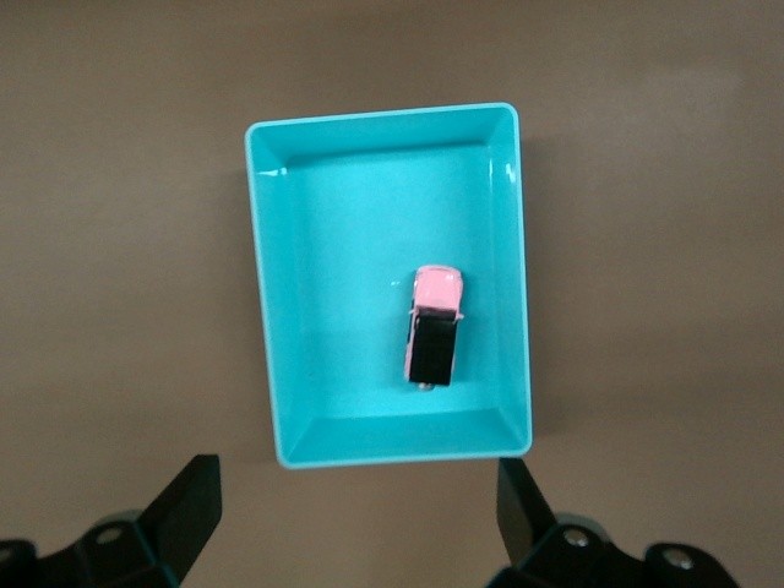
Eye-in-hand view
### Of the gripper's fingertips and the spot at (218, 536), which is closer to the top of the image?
the gripper's fingertips

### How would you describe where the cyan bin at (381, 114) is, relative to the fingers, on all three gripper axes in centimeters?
0.2 right, 18.7 up, 27.1 forward

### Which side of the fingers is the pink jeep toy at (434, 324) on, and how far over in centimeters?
5.3 right

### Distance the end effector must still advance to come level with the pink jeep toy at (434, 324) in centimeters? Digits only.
31.7

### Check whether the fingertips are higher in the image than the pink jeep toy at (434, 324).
no

